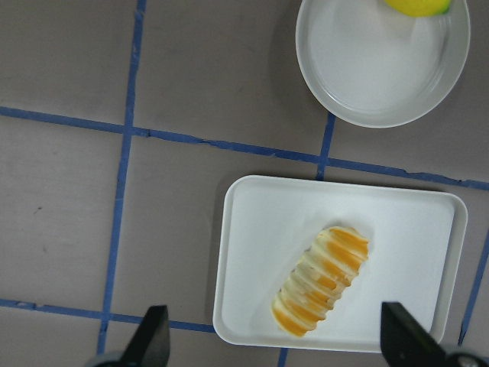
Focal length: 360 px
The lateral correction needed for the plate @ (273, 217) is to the right.
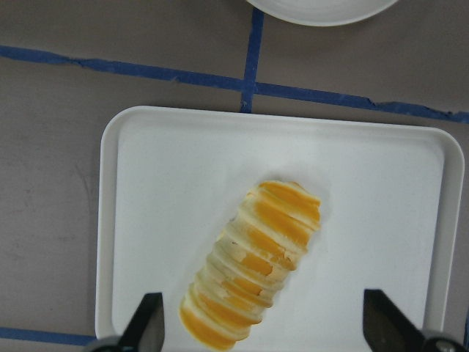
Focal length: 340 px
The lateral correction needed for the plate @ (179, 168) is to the left.
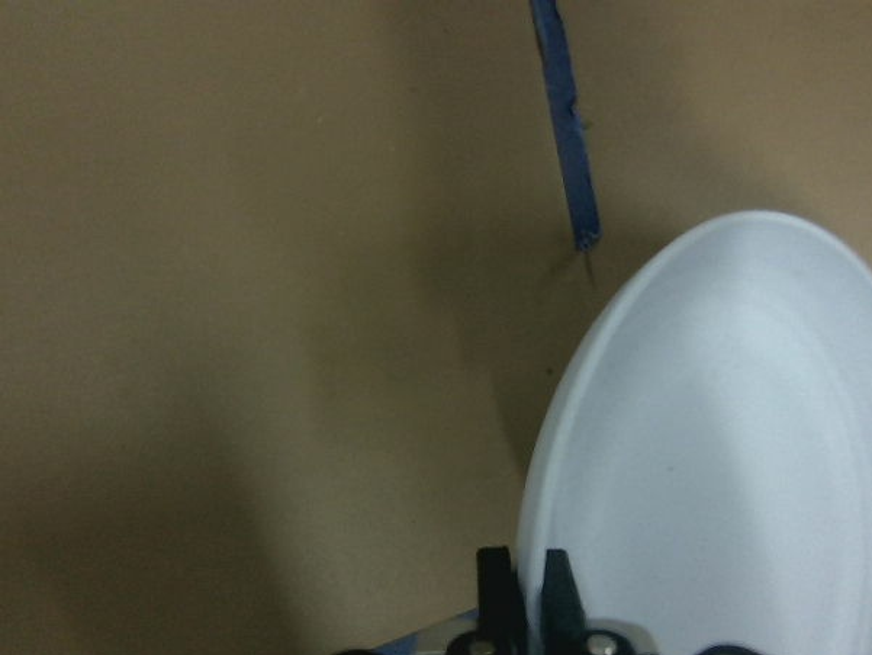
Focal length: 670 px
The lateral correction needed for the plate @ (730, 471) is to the right.
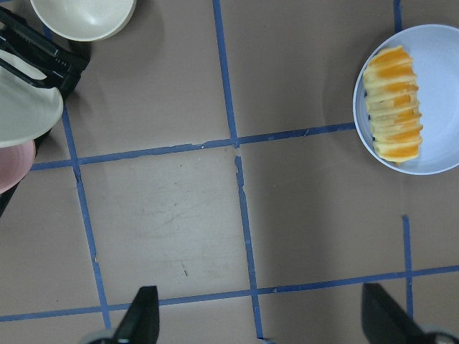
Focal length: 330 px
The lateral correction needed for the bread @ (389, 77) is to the right.
